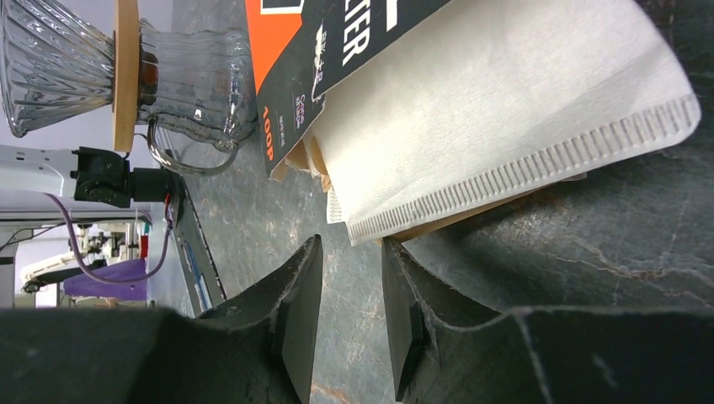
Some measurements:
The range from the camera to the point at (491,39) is 8.4 centimetres.
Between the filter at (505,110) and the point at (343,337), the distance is 16.5 centimetres.
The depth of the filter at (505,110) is 8.6 centimetres.
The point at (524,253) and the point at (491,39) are 7.0 centimetres apart.
